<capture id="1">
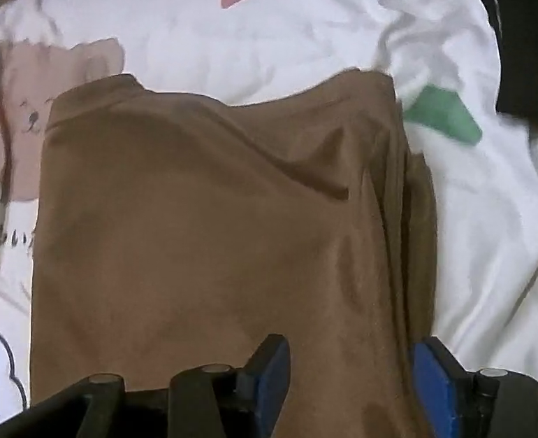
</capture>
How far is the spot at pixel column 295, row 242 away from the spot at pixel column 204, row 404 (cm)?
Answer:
22.5
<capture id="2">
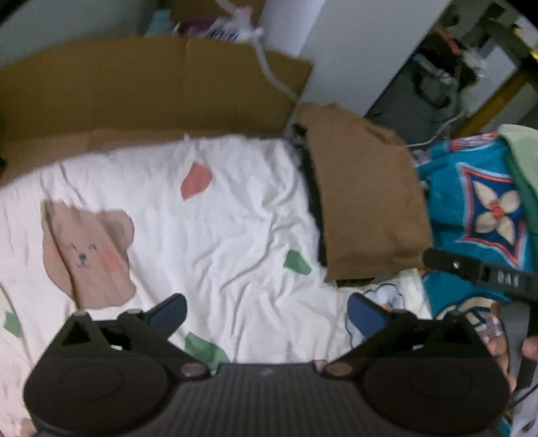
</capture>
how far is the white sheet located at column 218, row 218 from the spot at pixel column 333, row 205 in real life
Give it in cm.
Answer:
19.0
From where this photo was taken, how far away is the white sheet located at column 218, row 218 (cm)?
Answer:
41.5
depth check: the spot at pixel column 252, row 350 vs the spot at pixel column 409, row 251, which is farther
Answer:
spot at pixel column 409, row 251
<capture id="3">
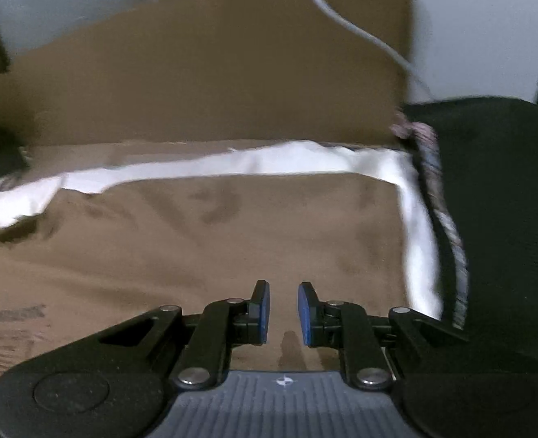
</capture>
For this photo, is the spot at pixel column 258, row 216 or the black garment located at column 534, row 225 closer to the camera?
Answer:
black garment located at column 534, row 225
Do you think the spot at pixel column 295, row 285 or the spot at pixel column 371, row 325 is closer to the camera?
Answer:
spot at pixel column 371, row 325
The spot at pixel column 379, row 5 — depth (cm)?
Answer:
22.0
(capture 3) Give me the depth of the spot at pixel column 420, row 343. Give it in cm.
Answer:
6.4
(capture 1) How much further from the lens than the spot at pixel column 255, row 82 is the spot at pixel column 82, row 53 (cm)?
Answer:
7.4
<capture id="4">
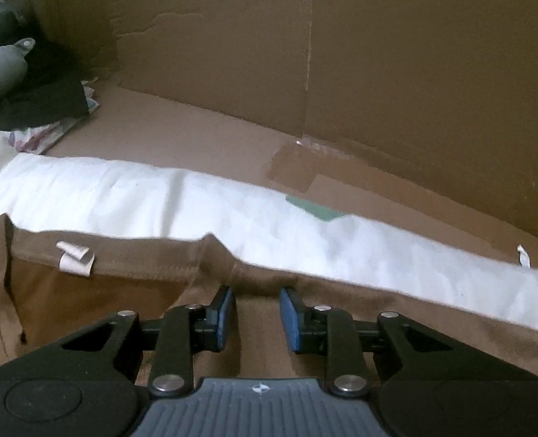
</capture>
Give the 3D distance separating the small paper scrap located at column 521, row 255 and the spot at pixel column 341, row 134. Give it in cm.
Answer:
18.6
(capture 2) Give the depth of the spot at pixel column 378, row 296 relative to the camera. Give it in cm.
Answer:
44.4
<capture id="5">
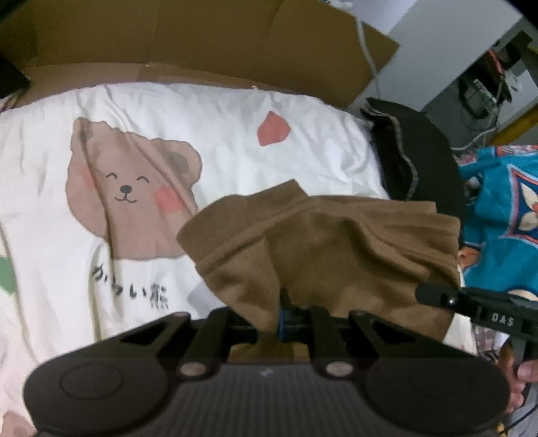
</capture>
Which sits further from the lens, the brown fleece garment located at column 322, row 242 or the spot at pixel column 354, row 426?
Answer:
brown fleece garment located at column 322, row 242
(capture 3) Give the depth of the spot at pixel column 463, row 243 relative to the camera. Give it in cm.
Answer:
13.7
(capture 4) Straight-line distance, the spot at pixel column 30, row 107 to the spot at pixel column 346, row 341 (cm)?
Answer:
43.4
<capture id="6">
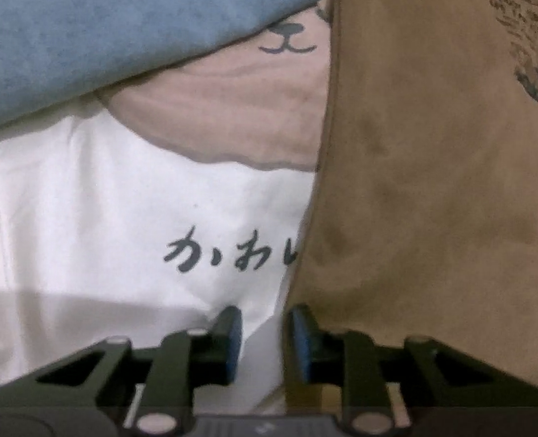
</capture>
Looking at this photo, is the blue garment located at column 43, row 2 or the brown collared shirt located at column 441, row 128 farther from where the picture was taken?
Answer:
brown collared shirt
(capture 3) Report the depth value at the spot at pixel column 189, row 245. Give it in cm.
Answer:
28.1
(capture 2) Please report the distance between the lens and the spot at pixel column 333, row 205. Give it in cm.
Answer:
37.7
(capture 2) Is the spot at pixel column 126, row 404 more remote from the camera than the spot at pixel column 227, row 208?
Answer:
nope
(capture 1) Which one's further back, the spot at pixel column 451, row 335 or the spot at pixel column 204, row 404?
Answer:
spot at pixel column 451, row 335
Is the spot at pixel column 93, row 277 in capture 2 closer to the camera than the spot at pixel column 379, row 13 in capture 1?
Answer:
yep
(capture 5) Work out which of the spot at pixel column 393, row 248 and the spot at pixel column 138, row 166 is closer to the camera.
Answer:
spot at pixel column 393, row 248
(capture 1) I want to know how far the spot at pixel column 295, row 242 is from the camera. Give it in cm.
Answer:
30.6
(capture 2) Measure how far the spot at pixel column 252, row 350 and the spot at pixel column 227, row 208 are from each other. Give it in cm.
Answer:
24.0
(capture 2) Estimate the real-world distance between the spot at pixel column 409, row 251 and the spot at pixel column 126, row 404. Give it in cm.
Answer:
48.2
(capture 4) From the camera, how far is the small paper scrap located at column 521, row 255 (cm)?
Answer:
18.3
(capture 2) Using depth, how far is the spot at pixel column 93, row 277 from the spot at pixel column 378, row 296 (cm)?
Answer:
50.7
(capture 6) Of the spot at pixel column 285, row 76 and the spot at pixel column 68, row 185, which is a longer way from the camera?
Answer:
spot at pixel column 285, row 76
